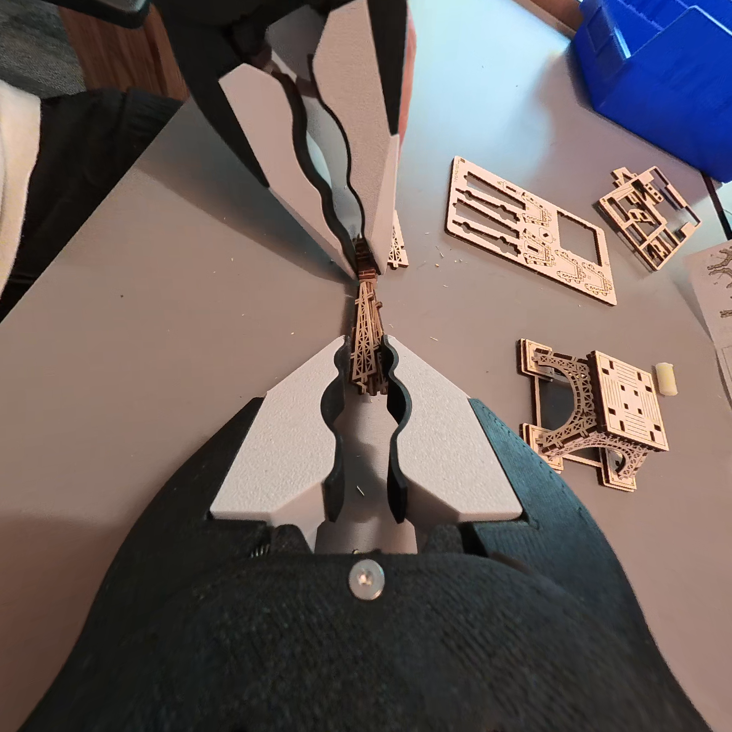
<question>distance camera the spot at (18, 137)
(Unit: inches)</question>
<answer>Close to 7.8 inches.</answer>
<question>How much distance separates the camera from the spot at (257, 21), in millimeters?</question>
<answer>116 millimeters.</answer>
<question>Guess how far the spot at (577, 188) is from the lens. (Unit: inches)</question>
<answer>Around 12.4 inches.</answer>
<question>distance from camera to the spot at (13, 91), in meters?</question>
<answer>It's about 0.219 meters away.</answer>
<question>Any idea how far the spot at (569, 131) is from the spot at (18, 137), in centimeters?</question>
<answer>It's about 50.1 centimeters.</answer>
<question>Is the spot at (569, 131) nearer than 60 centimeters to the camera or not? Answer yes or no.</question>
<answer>yes</answer>
